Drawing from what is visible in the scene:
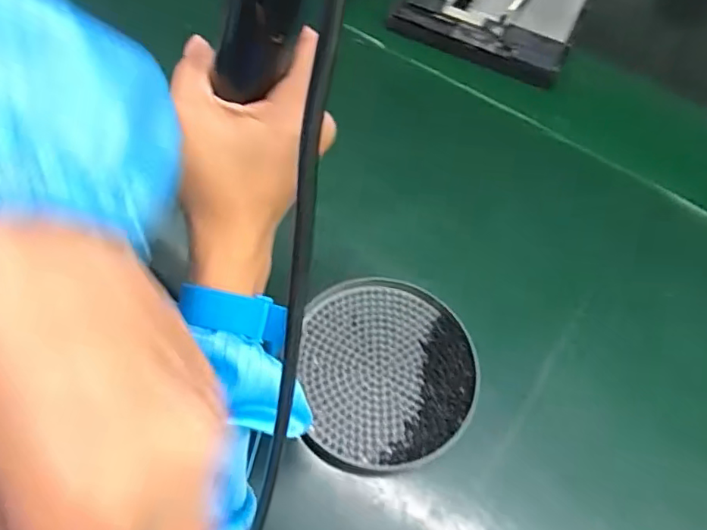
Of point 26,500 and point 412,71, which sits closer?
point 26,500

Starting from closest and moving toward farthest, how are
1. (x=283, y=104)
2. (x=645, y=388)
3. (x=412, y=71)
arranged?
(x=283, y=104), (x=645, y=388), (x=412, y=71)

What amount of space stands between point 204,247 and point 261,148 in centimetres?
5.3

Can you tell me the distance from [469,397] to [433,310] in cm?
5.8

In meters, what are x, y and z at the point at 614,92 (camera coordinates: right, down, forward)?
(0.225, -0.149, 0.492)

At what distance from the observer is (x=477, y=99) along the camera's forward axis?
17.94 inches

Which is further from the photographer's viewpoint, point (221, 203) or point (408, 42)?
point (408, 42)

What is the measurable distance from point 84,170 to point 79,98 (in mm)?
22

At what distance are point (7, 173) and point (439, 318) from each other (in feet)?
0.86

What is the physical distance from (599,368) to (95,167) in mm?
322

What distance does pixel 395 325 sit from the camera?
34.8 cm

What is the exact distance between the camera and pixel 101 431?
114mm

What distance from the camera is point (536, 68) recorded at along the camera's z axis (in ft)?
1.54

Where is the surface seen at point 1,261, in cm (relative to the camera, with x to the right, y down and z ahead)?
(-8.4, -0.1, 12.8)

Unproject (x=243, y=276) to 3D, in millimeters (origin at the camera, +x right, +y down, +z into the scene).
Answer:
(-54, 6, 268)

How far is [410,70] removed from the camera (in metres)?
0.47

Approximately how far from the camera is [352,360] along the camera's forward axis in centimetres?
33.9

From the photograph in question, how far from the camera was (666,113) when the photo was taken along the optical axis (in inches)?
19.37

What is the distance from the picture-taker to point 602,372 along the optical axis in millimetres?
359

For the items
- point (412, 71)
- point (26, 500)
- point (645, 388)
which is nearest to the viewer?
point (26, 500)

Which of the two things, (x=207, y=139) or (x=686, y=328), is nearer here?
(x=207, y=139)

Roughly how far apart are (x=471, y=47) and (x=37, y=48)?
1.290ft

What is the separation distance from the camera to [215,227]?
0.25m
